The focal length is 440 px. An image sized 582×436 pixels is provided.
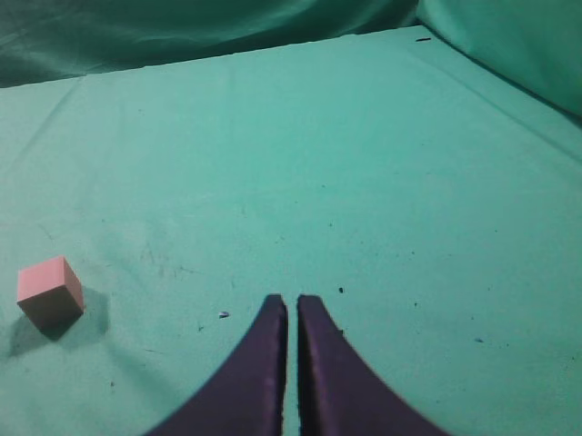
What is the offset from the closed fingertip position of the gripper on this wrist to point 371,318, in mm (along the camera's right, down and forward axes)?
(49, 46, 153)

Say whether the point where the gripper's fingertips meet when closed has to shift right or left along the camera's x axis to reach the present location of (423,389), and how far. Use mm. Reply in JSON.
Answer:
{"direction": "right", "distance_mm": 69}

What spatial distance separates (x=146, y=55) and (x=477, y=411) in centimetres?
68.1

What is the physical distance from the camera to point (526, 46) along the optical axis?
0.500 metres

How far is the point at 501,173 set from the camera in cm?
37.6

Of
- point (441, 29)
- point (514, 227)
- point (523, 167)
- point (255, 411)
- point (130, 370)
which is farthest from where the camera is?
point (441, 29)

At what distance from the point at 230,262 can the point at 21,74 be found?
590 mm

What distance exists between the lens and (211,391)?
0.241 ft

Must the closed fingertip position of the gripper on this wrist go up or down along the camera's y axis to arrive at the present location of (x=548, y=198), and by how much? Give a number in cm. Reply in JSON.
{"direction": "up", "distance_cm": 2.8}

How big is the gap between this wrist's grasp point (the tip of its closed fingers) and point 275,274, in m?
0.194

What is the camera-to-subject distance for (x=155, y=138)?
496mm

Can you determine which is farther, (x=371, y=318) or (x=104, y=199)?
(x=104, y=199)

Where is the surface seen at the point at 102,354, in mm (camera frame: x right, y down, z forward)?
(-119, 95, 280)

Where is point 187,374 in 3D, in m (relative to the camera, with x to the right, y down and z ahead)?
(-0.061, 0.101, 0.261)

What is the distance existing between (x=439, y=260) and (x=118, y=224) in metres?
0.261

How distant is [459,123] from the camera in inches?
17.58

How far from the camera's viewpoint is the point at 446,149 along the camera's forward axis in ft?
1.353

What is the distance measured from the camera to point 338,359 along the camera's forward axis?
84 millimetres

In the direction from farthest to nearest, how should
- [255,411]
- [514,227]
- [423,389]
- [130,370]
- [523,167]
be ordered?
[523,167], [514,227], [130,370], [423,389], [255,411]

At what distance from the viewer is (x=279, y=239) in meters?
0.341

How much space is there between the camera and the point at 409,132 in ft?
1.452

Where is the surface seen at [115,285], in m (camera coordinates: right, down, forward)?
(-0.128, 0.061, 0.326)

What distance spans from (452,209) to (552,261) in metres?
0.077

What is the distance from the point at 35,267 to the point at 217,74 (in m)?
0.394

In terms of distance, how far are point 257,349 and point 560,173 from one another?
363 mm

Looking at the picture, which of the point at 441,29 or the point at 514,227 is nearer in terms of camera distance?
the point at 514,227

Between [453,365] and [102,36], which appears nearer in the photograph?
[453,365]
